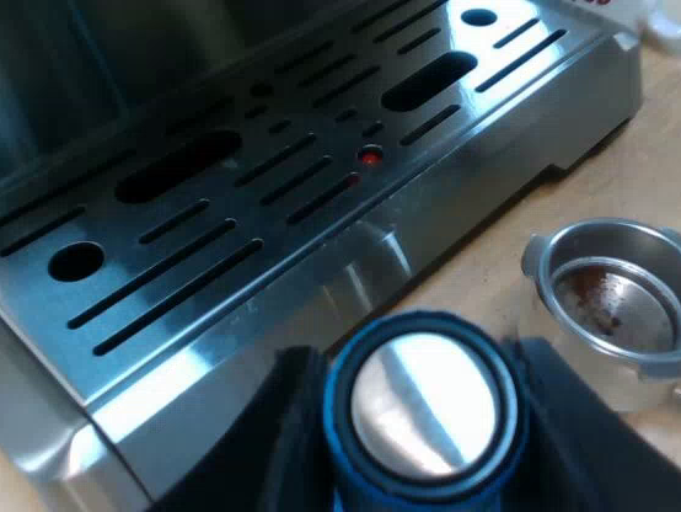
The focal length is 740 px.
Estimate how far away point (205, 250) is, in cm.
26.5
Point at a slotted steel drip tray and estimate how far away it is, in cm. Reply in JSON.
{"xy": [132, 244], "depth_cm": 26.8}
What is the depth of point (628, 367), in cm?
22.0
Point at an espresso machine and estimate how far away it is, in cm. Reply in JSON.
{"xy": [255, 123], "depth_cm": 31.7}
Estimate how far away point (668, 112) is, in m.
0.407
